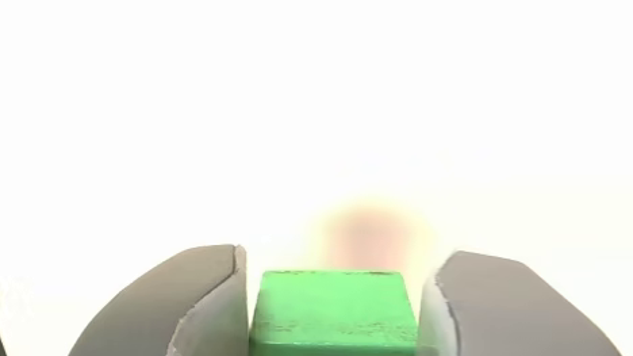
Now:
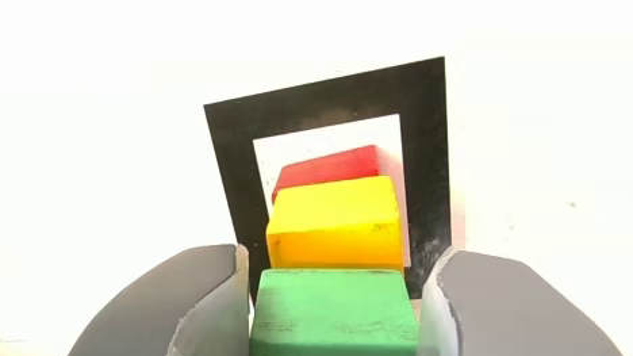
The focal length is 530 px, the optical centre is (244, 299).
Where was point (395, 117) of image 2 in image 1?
hidden
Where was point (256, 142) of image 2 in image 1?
hidden
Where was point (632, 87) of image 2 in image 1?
hidden
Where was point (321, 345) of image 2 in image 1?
moved
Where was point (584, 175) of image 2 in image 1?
out of view
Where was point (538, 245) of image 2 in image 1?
out of view
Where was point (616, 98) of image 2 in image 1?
hidden
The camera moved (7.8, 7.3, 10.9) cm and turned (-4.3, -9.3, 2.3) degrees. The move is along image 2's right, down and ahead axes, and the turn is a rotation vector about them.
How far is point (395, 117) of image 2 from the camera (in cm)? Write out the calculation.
In image 1: hidden, so can't triangulate
Depth ≈ 21.4 cm
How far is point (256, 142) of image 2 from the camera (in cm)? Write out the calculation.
In image 1: hidden, so can't triangulate
Depth ≈ 23.0 cm
